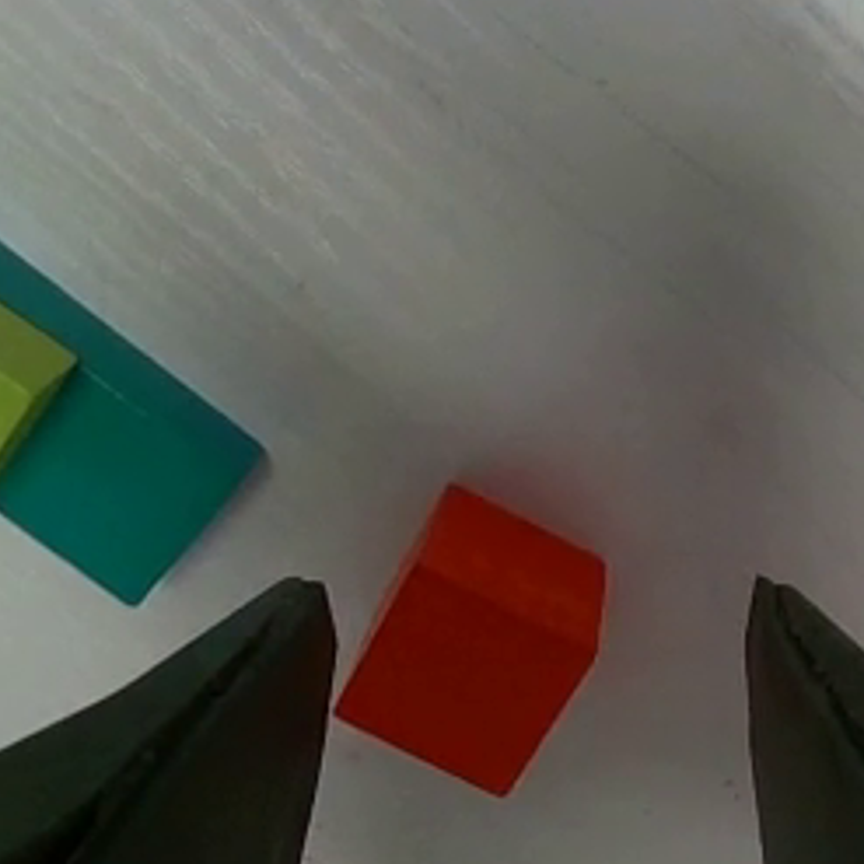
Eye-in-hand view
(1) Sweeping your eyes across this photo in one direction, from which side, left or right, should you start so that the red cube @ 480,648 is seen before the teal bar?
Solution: right
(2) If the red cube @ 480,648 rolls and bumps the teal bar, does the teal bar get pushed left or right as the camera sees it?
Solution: left
